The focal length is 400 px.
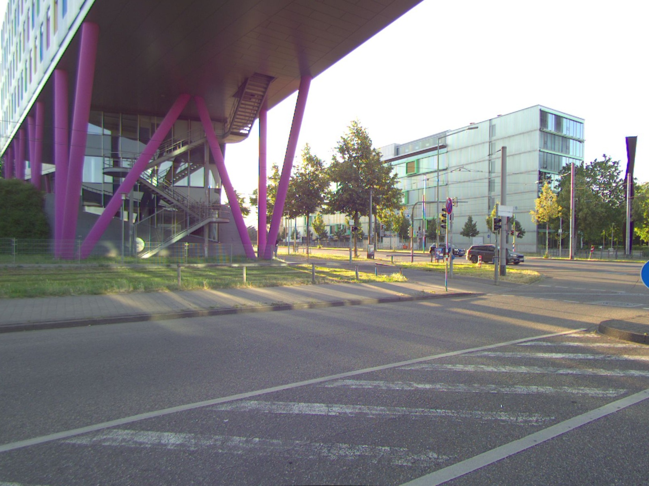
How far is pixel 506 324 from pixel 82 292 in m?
10.3

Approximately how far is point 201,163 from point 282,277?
22758 millimetres

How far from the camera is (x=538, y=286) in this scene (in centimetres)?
1562

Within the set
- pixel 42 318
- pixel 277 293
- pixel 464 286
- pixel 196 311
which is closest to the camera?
pixel 42 318

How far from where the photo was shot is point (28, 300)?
30.8 feet

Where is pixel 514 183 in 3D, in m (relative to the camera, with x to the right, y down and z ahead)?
(36.70, -11.06, 76.55)

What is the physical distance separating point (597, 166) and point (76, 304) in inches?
3160

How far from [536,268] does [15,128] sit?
51.6 metres

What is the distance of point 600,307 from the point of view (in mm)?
10143

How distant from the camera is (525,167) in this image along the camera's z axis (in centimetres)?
7422

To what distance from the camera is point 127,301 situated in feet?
32.0

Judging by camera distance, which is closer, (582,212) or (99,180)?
(99,180)

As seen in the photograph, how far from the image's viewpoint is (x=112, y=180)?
34.0 metres

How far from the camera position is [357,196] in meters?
37.2

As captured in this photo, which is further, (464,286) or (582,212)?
(582,212)

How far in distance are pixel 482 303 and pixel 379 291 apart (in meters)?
3.11

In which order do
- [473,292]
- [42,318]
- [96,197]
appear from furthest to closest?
[96,197]
[473,292]
[42,318]

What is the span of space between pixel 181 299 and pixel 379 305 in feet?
16.4

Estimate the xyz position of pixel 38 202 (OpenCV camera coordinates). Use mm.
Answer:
(-22565, -3059, 32072)

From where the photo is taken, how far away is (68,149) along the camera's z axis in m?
22.6

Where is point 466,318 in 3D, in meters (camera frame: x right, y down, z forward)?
(3.04, 1.56, 8.48)

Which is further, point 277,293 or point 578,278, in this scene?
point 578,278

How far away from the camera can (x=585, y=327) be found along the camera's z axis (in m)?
7.48
